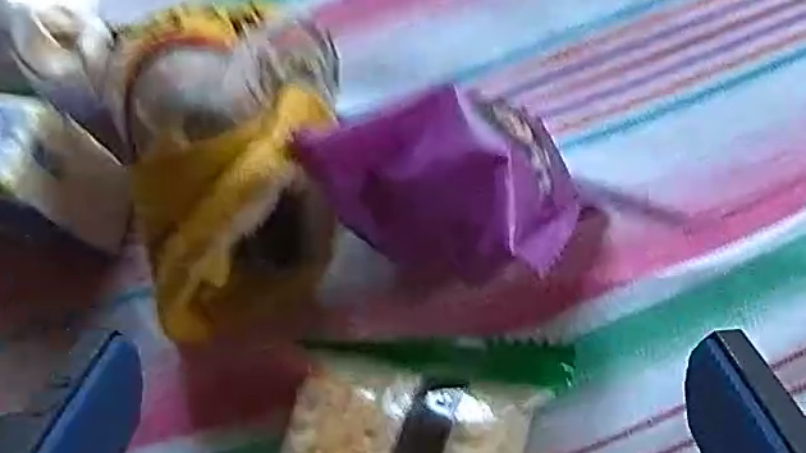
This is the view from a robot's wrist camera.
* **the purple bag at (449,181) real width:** 4.5 cm
